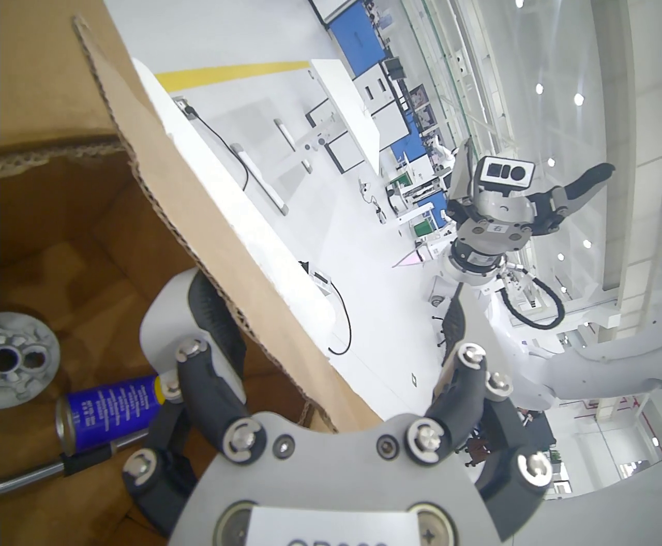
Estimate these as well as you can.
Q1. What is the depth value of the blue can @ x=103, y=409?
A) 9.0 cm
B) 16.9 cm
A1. B) 16.9 cm

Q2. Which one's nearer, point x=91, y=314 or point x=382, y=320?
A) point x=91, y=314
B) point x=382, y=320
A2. A) point x=91, y=314

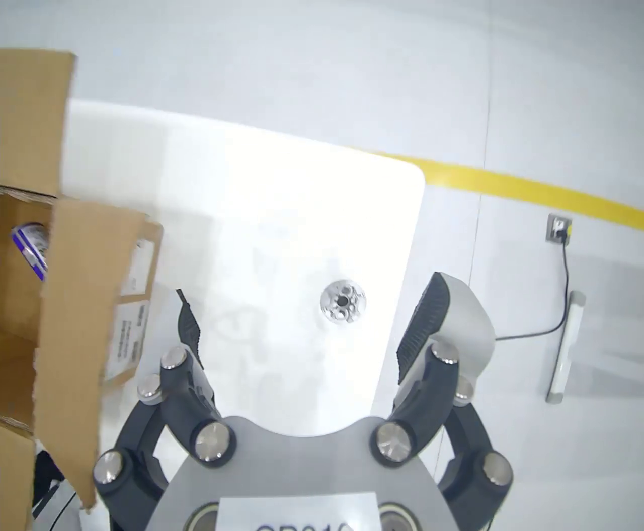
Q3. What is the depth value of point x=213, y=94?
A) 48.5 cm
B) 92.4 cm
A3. B) 92.4 cm

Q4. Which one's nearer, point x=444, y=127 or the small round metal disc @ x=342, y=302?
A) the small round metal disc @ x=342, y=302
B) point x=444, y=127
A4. A) the small round metal disc @ x=342, y=302

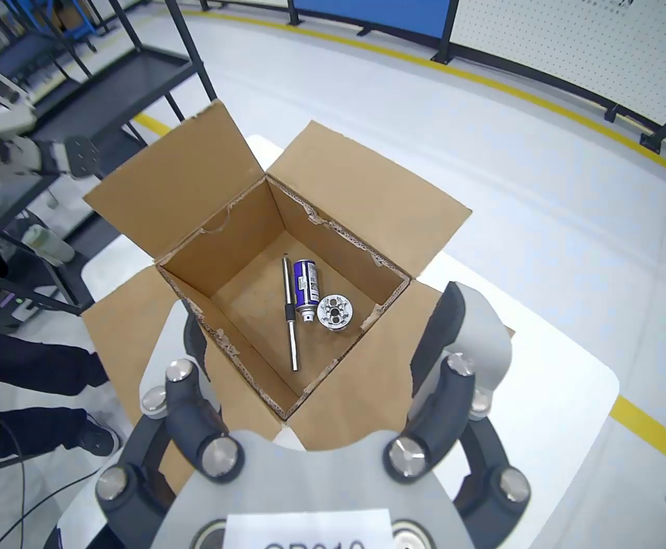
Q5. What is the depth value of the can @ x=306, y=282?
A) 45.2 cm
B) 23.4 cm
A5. A) 45.2 cm

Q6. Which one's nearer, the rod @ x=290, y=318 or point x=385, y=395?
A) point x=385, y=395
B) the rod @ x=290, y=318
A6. A) point x=385, y=395

